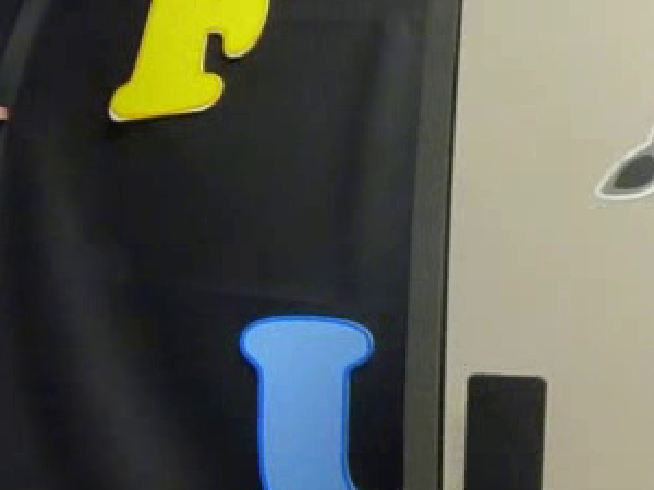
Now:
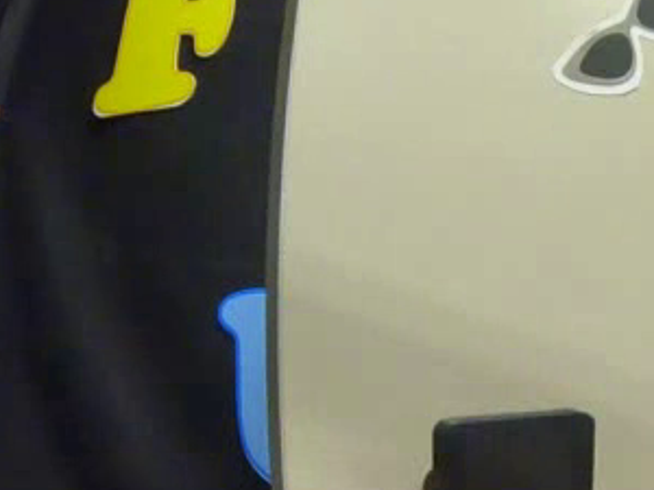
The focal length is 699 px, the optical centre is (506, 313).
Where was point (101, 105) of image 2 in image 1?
[119, 108]
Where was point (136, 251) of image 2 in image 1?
[147, 267]
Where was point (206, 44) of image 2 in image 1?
[236, 44]
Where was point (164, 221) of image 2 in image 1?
[178, 236]
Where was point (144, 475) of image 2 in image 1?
out of view
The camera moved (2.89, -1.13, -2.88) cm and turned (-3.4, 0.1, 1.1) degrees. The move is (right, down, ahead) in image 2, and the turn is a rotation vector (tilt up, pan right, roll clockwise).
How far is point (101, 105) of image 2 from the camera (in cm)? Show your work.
Match in image 1: (119, 108)
Lens distortion: too large to triangulate
Estimated depth ~ 78.7 cm
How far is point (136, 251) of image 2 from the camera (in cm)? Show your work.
Match in image 1: (147, 267)
Lens distortion: too large to triangulate
Estimated depth ~ 78.4 cm
